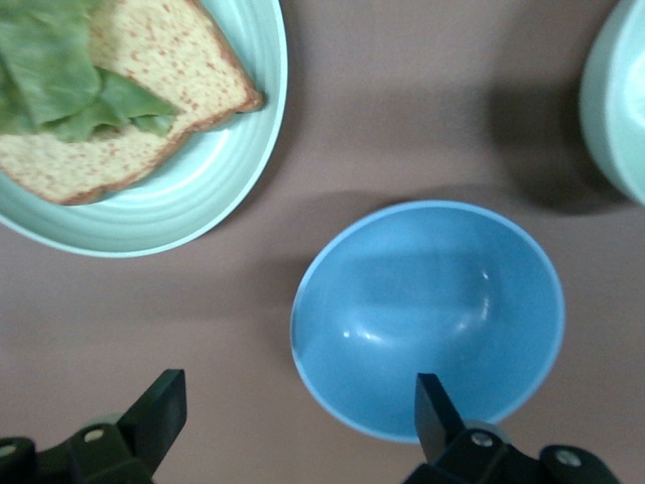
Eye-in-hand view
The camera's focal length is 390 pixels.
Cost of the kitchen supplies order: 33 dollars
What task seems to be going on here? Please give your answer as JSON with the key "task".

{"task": "apparently assembling a sandwich"}

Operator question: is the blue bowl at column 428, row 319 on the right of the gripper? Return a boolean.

True

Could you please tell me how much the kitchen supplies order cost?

The kitchen supplies order cost 33 dollars.

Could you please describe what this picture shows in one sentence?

A black two-fingered gripper is above a brownish-grey surface with an empty blue bowl, a mint-green plate holding a slice of bread topped with lettuce, and part of another mint-green dish at the right edge.

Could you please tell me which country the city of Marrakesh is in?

Marrakesh is in Morocco.

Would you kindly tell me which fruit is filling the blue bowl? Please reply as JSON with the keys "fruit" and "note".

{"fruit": null, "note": "The blue bowl is empty, so there is no fruit in it."}

